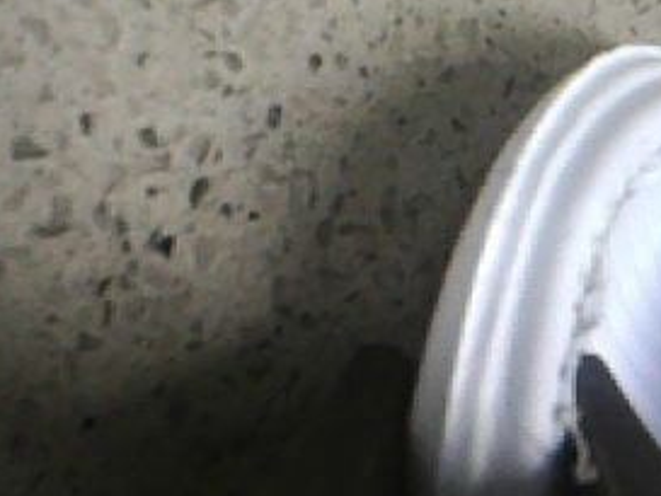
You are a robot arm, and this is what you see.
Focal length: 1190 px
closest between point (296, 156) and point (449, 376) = point (449, 376)
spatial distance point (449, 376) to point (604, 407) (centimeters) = 1.4
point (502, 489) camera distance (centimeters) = 9.9
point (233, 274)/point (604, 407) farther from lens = point (233, 274)
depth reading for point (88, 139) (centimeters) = 11.7
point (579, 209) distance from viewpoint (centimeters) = 11.6
